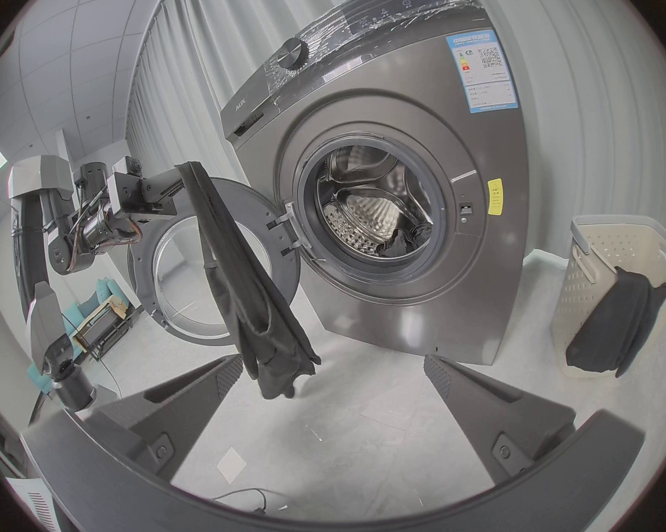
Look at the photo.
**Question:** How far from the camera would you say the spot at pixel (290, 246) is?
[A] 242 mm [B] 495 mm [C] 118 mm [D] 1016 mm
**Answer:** B

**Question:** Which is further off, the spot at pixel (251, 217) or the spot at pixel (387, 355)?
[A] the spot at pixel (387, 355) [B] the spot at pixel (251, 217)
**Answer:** A

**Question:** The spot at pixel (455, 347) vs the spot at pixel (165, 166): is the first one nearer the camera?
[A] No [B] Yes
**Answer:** B

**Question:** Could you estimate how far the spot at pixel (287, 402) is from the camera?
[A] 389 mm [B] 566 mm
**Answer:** B

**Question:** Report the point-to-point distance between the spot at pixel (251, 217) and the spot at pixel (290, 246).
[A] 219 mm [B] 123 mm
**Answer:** B

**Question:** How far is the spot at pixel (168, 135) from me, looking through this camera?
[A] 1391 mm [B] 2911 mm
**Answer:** A

